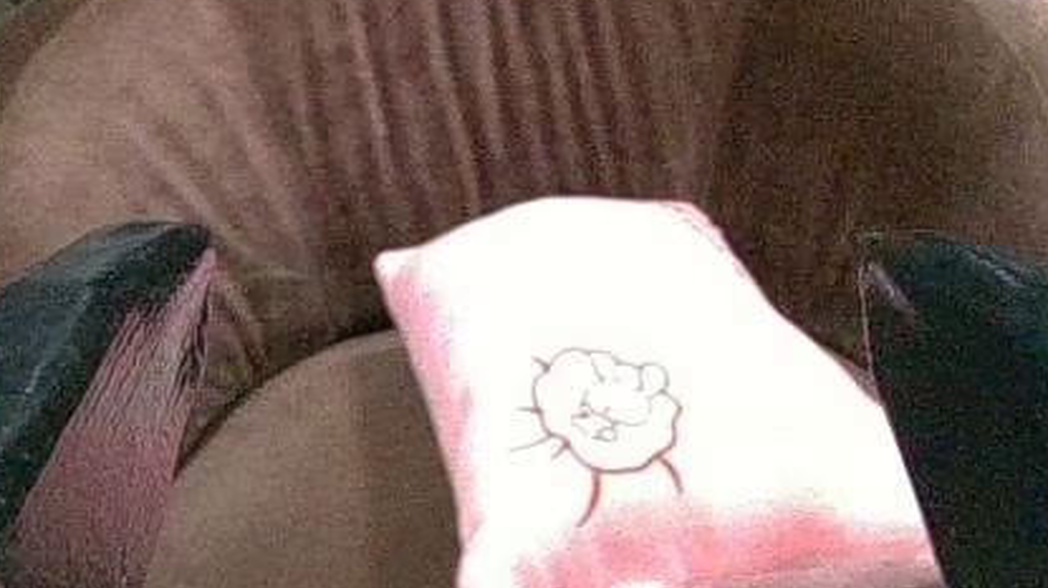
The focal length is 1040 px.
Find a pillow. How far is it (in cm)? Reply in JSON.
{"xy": [665, 465], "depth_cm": 47.7}
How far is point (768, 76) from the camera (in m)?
0.761
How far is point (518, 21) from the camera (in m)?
0.806
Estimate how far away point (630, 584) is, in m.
0.456
